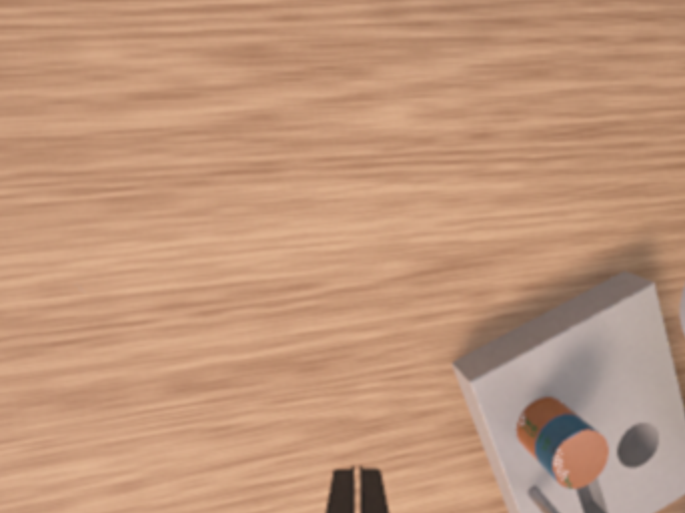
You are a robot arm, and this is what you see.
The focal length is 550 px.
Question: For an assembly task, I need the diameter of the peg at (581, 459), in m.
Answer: About 0.02 metres.

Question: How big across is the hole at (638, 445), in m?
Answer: About 0.02 metres.

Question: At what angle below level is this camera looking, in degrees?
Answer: About 69 deg.

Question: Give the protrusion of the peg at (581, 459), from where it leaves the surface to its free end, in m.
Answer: About 0.02 metres.

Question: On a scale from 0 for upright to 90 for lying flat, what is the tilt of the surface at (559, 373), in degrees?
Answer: About 90 deg.

